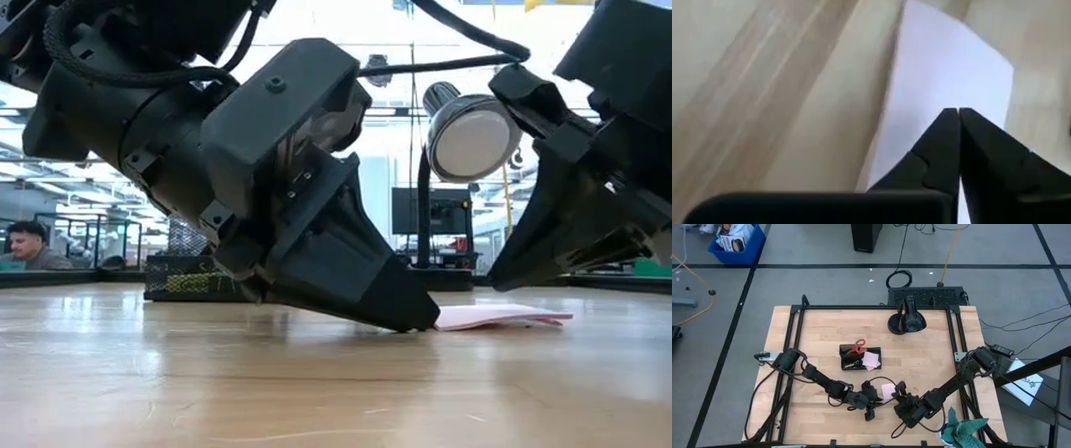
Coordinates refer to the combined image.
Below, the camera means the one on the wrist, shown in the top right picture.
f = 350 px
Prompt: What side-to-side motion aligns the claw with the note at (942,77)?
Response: 0.1 inches left.

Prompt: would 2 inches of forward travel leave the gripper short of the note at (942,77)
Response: No.

